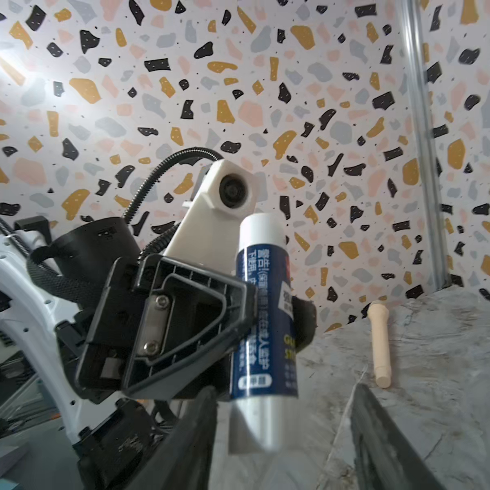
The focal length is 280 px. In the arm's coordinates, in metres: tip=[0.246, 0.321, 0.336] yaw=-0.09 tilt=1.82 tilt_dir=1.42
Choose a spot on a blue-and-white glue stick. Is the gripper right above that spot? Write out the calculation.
Blue-and-white glue stick: at (264, 395)
Going straight down, the gripper lands at: (281, 399)
Gap right in the image ≈ -0.005 m
Gap up in the image ≈ -0.001 m
Image right, in the arm's axes = (cos(yaw), sin(yaw)) = (cos(-0.09), sin(-0.09)) = (0.996, -0.090)
Image up, in the arm's axes = (-sin(yaw), cos(yaw)) = (0.090, 0.996)
Move = gap right × image right + gap up × image up = -0.005 × (0.996, -0.090) + (-0.001) × (0.090, 0.996) = (-0.005, -0.001) m
Target = tip + move = (0.246, 0.321) + (-0.005, -0.001) = (0.241, 0.320) m
Distance to move = √((-0.005)² + (-0.001)²) = 0.005 m
Lined up (within 0.02 m)? 0.005 < 0.02, so yes
